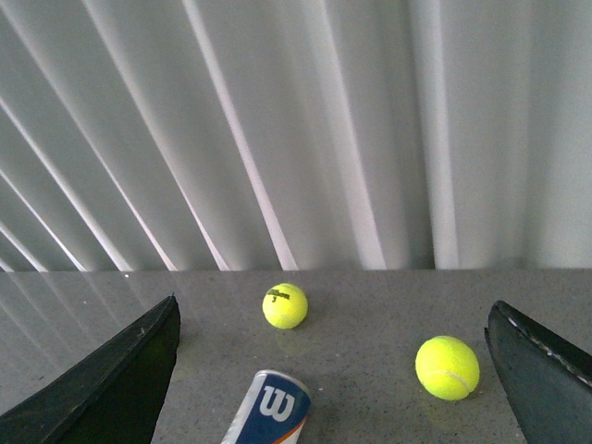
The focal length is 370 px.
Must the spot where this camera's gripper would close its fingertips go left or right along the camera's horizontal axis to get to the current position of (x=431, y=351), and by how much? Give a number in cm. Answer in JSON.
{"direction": "right", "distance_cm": 14.2}

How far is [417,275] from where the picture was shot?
1.983 ft

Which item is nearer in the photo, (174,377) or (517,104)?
(517,104)

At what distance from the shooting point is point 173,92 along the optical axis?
0.550m

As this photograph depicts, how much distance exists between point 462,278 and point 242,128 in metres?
0.404

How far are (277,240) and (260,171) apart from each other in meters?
0.144

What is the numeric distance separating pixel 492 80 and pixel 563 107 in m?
0.092

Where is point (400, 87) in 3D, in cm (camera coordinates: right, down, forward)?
(13.4, -17.9, 47.1)

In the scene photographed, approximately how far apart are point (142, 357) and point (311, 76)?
0.471 meters

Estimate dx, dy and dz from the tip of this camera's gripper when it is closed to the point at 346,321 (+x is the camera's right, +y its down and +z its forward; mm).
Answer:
(68, 122, 461)

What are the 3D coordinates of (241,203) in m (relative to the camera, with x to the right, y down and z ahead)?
(-0.100, -0.043, 0.673)

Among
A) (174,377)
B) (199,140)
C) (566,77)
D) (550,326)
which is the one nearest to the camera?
(566,77)

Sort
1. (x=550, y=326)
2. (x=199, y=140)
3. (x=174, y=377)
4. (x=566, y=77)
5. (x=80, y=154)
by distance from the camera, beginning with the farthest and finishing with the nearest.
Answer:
1. (x=80, y=154)
2. (x=199, y=140)
3. (x=174, y=377)
4. (x=550, y=326)
5. (x=566, y=77)

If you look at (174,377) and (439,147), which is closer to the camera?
(439,147)

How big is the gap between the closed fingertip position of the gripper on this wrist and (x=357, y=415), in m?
0.393

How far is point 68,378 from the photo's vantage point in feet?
0.222

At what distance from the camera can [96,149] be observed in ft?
2.067

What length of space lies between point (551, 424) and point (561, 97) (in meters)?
0.466

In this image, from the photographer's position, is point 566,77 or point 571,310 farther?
point 571,310

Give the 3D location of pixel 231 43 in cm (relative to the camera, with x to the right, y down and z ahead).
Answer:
(-8.3, -23.5, 46.7)

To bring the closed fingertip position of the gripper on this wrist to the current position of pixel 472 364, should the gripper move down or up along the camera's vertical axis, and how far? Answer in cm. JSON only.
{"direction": "down", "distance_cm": 12.4}

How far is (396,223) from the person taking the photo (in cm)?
57.3

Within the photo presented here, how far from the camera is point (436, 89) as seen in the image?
0.434 meters

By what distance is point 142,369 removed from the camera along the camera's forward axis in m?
0.080

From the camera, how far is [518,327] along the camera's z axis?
86 millimetres

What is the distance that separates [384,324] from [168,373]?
48.4 cm

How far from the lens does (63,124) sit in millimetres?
641
